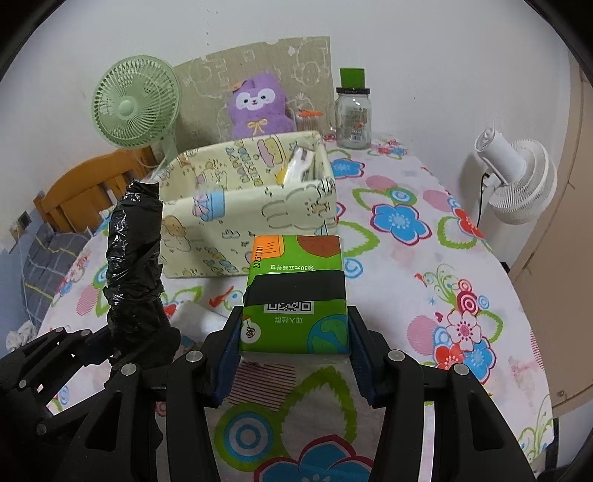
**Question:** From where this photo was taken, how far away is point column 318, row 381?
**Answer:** 15.1cm.

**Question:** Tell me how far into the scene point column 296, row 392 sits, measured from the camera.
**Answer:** 14.6cm.

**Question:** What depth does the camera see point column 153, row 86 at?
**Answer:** 27.7cm.

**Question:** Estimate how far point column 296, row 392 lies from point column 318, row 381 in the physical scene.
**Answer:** 1.8cm.

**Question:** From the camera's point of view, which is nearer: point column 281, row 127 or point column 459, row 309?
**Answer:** Point column 459, row 309.

